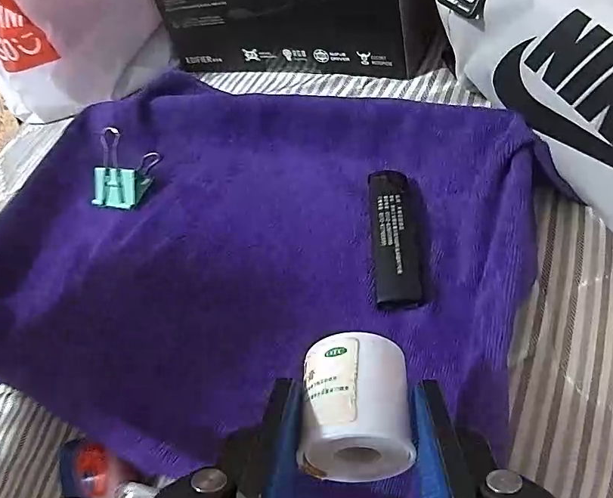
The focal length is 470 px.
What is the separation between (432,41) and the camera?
0.328 meters

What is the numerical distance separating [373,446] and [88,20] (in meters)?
0.384

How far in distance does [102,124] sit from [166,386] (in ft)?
0.730

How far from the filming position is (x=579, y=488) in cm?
14.1

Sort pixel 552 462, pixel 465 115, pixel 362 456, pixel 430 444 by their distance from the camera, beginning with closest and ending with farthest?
pixel 430 444 → pixel 362 456 → pixel 552 462 → pixel 465 115

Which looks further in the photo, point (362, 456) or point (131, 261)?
point (131, 261)

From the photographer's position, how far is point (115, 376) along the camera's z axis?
221mm

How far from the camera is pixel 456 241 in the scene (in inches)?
8.49

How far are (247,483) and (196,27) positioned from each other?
0.371 metres

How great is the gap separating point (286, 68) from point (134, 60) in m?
0.147

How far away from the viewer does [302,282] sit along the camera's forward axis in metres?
0.227

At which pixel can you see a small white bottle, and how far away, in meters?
(357,403), 0.101 meters

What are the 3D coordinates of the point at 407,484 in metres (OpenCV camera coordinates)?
(0.037, 0.089, 0.157)

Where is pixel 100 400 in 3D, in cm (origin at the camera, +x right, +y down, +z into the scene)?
(-10.8, 7.6, 21.4)

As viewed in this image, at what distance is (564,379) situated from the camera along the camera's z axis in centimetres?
17.0

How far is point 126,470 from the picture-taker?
0.585 ft

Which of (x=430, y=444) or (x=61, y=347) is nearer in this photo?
(x=430, y=444)

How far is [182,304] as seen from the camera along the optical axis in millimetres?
238
